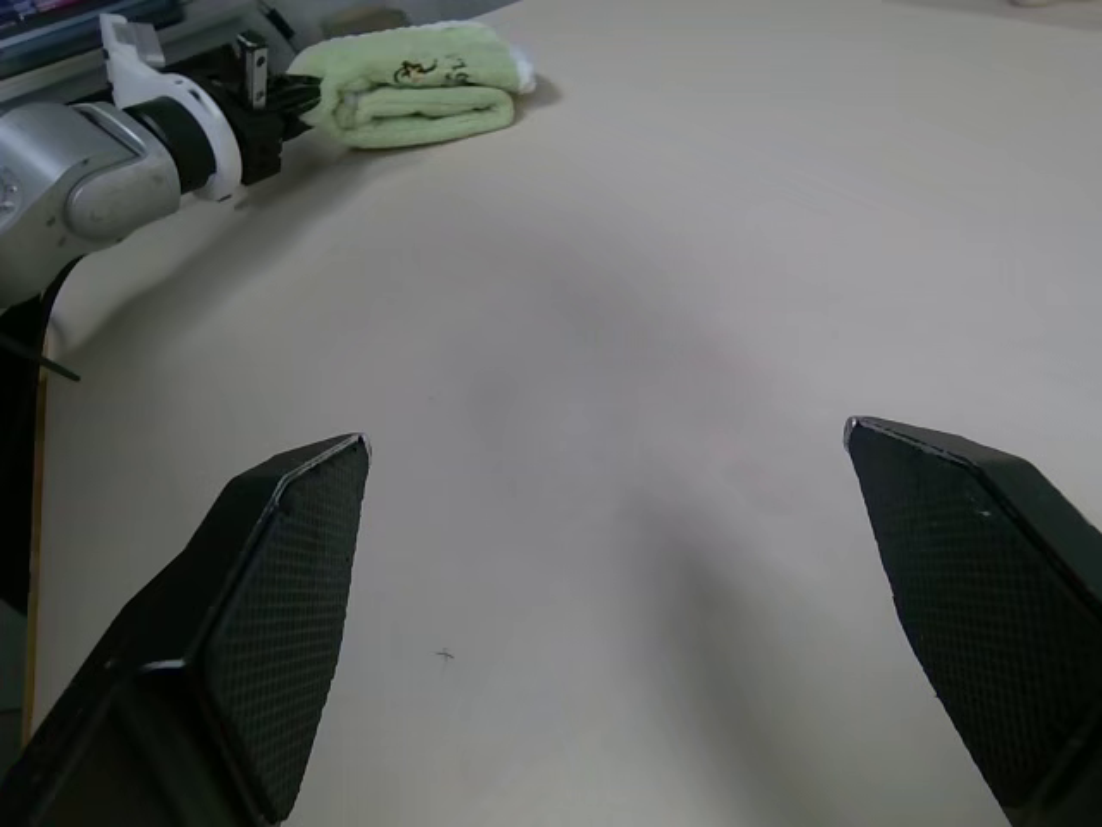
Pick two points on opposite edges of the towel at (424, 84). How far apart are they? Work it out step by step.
Actual size ≈ 13.7 cm
Opposite edges: (321, 97), (533, 71)
Size in pixels = √((533 − 321)² + (97 − 71)²) = 214 px
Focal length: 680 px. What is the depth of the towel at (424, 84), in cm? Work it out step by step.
Depth = focal length × actual size / size in pixels = 680 × 13.7 / 214 = 43.5 cm
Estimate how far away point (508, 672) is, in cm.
18.5
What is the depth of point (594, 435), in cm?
23.4
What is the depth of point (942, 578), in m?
0.08
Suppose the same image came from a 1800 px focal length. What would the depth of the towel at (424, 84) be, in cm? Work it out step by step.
Depth = focal length × actual size / size in pixels = 1800 × 13.7 / 214 = 115.2 cm
